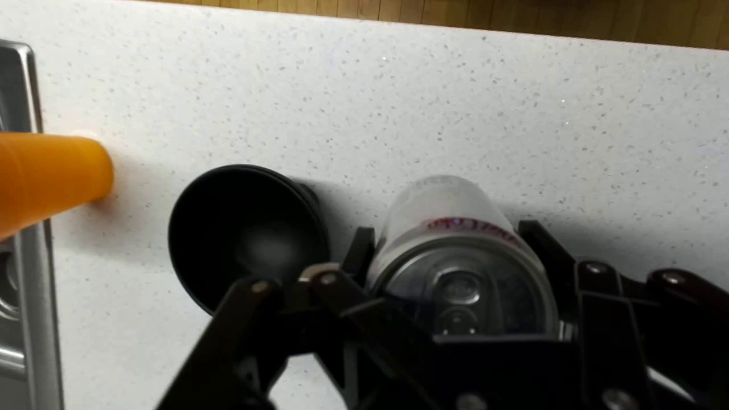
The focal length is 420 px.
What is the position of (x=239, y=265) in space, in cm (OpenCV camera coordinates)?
(-10.4, 4.8, 34.2)

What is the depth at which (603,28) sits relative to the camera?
1.034 meters

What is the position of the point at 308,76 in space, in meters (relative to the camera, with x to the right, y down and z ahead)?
(-0.045, -0.100, 0.323)

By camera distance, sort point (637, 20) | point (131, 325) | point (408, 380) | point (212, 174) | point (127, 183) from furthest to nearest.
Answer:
point (637, 20), point (131, 325), point (127, 183), point (212, 174), point (408, 380)

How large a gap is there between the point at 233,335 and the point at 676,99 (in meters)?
0.317

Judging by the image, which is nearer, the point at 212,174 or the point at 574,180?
the point at 212,174

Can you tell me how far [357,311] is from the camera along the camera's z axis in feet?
0.332

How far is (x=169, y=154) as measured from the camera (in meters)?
0.358

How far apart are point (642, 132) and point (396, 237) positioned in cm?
25.0

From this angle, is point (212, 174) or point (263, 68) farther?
point (263, 68)

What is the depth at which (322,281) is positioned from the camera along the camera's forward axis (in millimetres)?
122

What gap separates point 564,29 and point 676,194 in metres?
0.918

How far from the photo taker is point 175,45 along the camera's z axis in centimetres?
33.7

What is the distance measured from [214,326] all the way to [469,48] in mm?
266

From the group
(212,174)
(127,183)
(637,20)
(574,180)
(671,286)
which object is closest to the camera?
(671,286)

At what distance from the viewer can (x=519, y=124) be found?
0.302 m

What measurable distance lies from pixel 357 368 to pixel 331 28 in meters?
0.272

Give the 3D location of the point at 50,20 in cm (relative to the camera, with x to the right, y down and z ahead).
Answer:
(-26.7, -15.7, 35.3)

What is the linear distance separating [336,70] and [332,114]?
0.108 feet

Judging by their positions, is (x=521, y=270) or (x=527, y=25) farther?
(x=527, y=25)

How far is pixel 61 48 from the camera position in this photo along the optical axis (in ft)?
1.170

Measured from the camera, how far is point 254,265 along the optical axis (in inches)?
13.69

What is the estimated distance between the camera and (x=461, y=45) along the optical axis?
0.978ft
